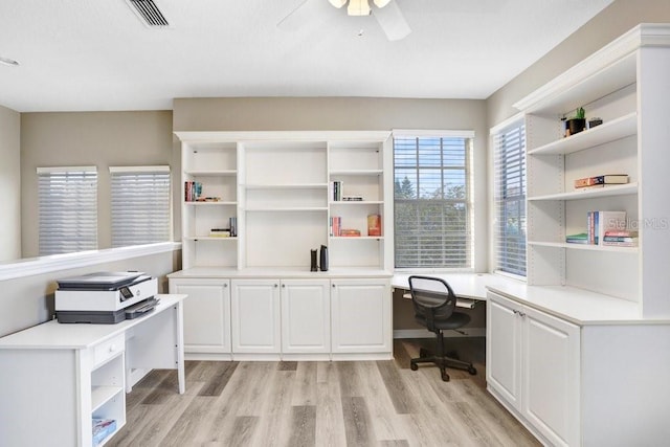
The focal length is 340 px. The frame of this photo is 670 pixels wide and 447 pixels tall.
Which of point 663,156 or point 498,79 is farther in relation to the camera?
point 498,79

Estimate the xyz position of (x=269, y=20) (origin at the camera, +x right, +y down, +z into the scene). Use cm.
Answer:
(-47, -146, 242)

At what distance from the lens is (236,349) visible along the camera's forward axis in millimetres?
3326

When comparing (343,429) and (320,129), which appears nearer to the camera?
(343,429)

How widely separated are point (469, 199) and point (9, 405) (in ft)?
13.7

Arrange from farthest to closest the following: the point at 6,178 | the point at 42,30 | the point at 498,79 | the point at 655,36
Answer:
the point at 6,178 → the point at 498,79 → the point at 42,30 → the point at 655,36

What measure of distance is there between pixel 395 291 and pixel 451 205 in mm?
1229

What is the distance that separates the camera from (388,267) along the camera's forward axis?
12.3ft

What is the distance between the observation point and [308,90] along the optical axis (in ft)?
12.0

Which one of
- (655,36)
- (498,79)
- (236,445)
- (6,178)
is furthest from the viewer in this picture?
(6,178)

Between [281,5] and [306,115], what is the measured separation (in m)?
1.58

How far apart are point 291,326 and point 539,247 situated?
230 cm

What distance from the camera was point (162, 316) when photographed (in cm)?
268

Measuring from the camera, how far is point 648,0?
6.61ft

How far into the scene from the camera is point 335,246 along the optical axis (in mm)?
3859

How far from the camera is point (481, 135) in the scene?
156 inches

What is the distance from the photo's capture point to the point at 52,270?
213cm

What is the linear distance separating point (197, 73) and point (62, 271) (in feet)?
6.90

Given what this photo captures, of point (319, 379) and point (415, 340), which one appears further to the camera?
point (415, 340)

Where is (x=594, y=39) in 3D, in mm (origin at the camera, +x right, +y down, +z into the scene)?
(1884, -1340, 2439)

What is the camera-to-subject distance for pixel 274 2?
2.22 meters

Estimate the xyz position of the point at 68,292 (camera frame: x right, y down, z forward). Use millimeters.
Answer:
(-1613, 418, 2031)

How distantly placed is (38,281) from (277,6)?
231 centimetres
